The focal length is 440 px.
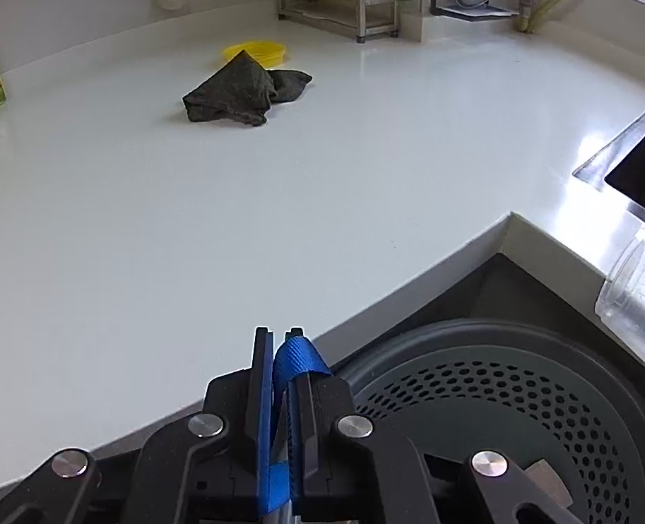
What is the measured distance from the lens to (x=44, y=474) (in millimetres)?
59

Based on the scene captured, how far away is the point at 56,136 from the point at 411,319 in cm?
37.5

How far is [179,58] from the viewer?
1.743ft

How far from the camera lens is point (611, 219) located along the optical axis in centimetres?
27.5

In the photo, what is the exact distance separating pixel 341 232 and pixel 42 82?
0.536 meters

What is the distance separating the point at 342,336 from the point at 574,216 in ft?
0.636

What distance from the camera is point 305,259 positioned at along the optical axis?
0.800ft

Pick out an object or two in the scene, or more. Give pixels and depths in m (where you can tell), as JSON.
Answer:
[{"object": "blue strap", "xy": [292, 359]}, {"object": "white counter", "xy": [109, 239], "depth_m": 0.254}, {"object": "dark cloth", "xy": [243, 91], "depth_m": 0.362}, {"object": "yellow dish", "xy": [256, 50]}]

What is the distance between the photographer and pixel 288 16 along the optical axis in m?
0.669

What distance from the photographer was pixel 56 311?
209 millimetres

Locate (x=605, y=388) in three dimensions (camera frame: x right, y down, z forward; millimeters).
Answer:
(207, 94, 256)

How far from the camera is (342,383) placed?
9.9cm

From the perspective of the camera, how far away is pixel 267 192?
0.290 m

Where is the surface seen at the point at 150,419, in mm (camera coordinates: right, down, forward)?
(-73, 70, 169)

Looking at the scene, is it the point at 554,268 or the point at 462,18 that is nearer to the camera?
the point at 554,268

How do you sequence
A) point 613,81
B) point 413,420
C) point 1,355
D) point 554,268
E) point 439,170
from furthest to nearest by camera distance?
point 613,81 > point 413,420 > point 439,170 > point 554,268 > point 1,355

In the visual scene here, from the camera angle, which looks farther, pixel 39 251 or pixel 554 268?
pixel 554 268

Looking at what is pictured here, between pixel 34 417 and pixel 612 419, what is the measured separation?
1.188 feet
